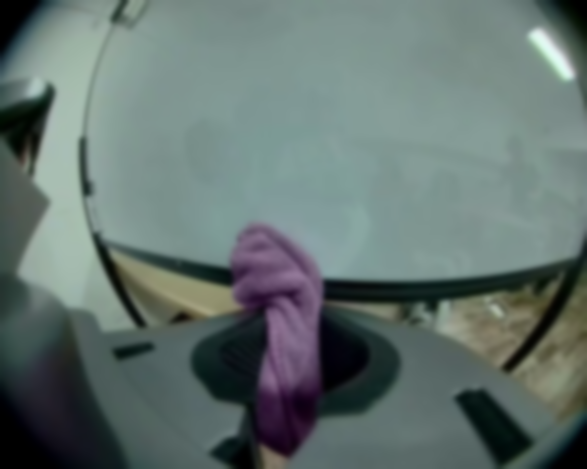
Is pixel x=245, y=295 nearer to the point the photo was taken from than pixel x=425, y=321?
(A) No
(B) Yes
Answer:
B
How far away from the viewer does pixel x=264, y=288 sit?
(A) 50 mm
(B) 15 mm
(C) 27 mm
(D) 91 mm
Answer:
D
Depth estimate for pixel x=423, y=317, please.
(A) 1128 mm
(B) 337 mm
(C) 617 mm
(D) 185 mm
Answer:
C
